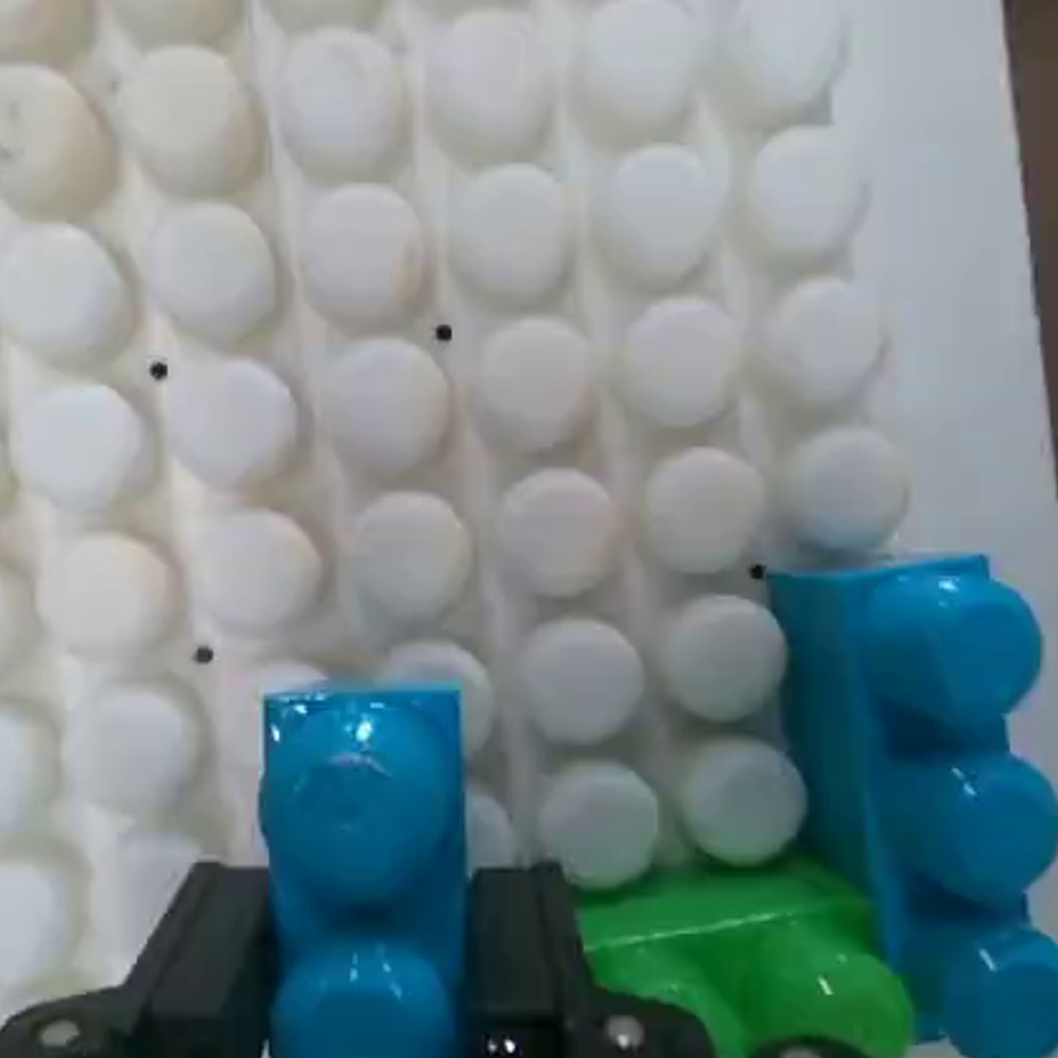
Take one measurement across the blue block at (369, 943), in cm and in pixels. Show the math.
Physical size ≈ 2.4 cm
Opposite edges: (278, 948), (463, 939)
Size in the image = √((463 − 278)² + (948 − 939)²) = 185 px
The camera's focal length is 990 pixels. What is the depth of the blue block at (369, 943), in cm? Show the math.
Distance from the camera = focal length × physical size ÷ size in the image = 990 × 2.4 ÷ 185 = 12.8 cm
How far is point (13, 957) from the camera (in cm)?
20.2
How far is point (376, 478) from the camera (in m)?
0.205
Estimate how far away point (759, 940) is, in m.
0.187
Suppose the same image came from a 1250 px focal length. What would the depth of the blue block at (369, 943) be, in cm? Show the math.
Distance from the camera = focal length × physical size ÷ size in the image = 1250 × 2.4 ÷ 185 = 16.2 cm
